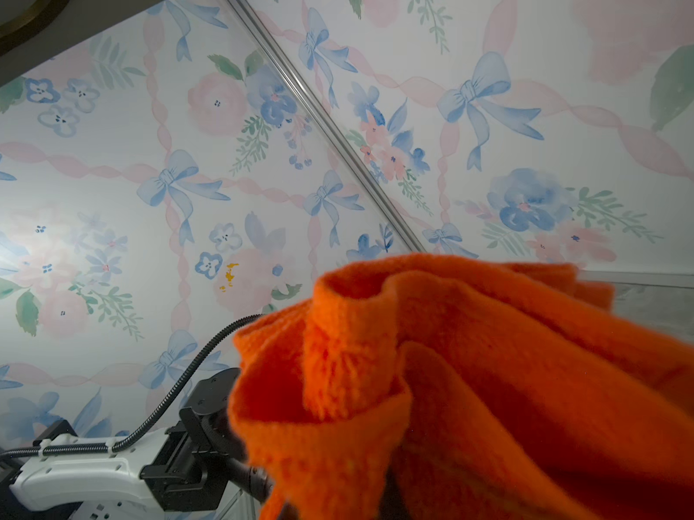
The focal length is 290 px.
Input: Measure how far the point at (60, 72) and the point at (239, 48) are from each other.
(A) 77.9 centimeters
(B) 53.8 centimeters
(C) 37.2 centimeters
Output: C
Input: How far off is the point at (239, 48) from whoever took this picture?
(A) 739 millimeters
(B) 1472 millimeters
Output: A
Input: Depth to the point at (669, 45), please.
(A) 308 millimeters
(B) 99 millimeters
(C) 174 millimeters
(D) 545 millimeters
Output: A
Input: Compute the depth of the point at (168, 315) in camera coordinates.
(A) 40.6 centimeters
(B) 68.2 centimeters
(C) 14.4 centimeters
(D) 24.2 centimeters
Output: B
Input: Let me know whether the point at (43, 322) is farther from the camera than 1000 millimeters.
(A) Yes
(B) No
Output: B
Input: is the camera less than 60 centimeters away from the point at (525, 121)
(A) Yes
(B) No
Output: A
